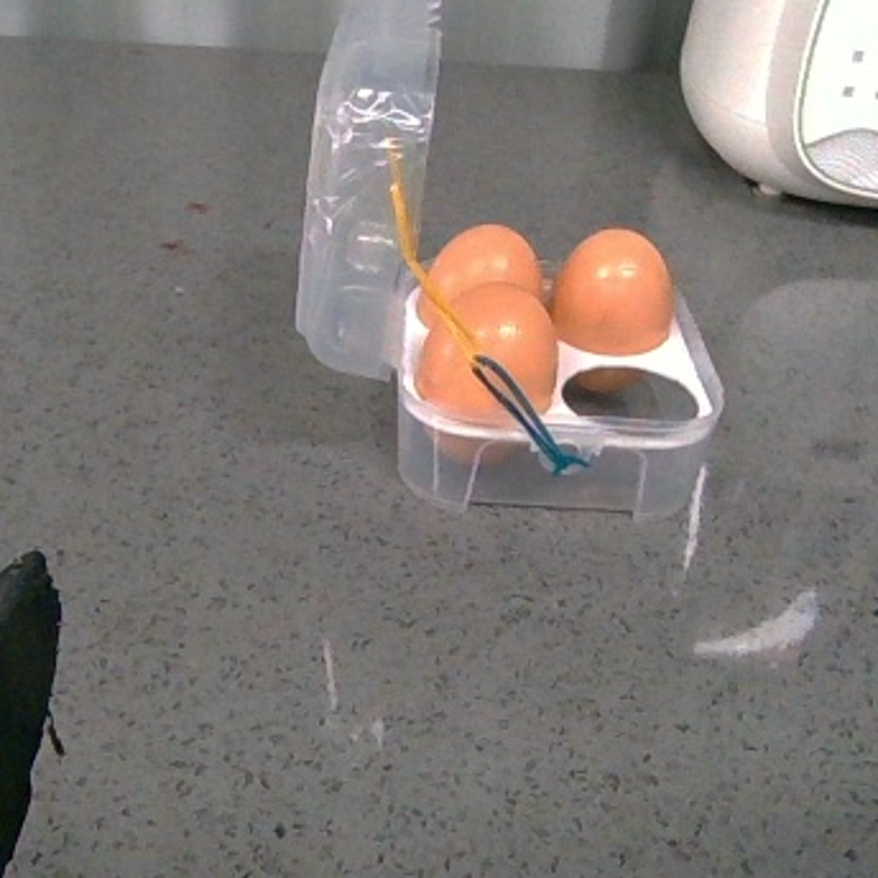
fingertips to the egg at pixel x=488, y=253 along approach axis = 24.0 centimeters
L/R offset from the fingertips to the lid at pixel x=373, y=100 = left: 1.0 centimeters
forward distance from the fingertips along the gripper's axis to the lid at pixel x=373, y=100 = 18.2 centimeters
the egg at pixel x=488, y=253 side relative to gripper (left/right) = right
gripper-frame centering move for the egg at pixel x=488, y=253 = right: 2.8 centimeters, down: 6.6 centimeters
